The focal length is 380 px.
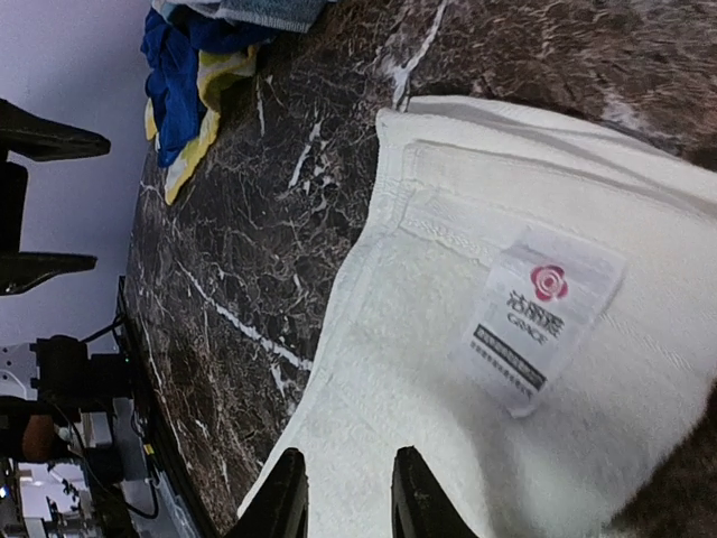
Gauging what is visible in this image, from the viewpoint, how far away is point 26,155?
5.76 inches

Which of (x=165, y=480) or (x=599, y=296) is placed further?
(x=165, y=480)

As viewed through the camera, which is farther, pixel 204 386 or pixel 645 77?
pixel 204 386

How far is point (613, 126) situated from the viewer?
0.087m

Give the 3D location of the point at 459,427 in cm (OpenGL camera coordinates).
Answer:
(3.5, -4.9, -10.9)

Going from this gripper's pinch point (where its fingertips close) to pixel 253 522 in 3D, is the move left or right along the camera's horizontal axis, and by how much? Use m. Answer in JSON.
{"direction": "left", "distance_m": 0.018}

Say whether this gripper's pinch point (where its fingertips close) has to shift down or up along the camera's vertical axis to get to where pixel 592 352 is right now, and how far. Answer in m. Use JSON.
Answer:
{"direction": "up", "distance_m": 0.031}

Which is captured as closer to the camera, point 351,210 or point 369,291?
point 369,291

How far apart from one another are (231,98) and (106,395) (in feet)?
1.328

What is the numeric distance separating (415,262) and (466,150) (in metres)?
0.040

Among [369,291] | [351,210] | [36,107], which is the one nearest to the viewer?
[369,291]

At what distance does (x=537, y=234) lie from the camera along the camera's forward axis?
97mm

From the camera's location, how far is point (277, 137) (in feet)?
0.716

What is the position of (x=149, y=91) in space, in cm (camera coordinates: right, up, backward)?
(-23.7, 21.3, -38.3)

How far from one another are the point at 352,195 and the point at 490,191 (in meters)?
0.073

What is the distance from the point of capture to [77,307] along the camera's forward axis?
58.5 centimetres

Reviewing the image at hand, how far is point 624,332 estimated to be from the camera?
76 millimetres

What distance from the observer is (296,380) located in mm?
191

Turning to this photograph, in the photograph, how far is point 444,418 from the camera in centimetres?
11.3

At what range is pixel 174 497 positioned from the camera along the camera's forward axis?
35.8 cm

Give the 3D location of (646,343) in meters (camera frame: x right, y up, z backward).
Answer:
(0.072, -0.018, -0.072)

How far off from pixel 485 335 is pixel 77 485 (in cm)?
389.9

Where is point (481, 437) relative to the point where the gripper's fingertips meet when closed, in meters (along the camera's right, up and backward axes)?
(0.039, 0.002, -0.009)

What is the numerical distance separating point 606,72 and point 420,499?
0.410 feet

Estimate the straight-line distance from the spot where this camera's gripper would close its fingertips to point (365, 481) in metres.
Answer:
0.053

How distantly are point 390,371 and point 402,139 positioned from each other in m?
0.081

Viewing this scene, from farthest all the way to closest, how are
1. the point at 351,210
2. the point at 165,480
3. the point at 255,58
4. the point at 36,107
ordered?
the point at 36,107 → the point at 165,480 → the point at 255,58 → the point at 351,210
